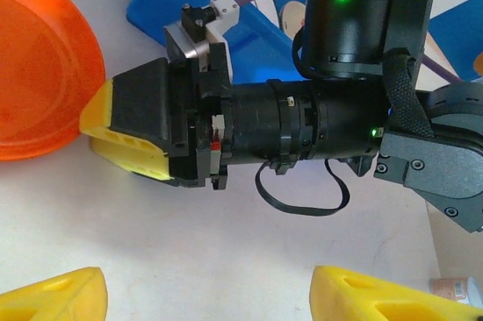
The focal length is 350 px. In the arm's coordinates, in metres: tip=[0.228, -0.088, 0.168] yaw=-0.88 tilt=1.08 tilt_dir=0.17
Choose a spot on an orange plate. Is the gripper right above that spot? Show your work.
Orange plate: at (13, 66)
Spot straight below the gripper: (25, 297)
Error right in the picture ~ -0.038 m
Error up in the picture ~ 0.143 m
Picture right, in the arm's axes = (cos(yaw), sin(yaw)) = (cos(-0.88), sin(-0.88)) = (0.637, -0.771)
Picture up, in the arm's axes = (-sin(yaw), cos(yaw)) = (0.771, 0.637)
Move = error right * picture right + error up * picture up = -0.038 * (0.637, -0.771) + 0.143 * (0.771, 0.637) = (0.086, 0.120) m
Goal = tip + move = (0.228, -0.088) + (0.086, 0.120) = (0.314, 0.032) m
Distance to move = sqrt(0.086**2 + 0.120**2) = 0.148 m
Lined up (within 0.02 m)? 0.148 >= 0.02, so no
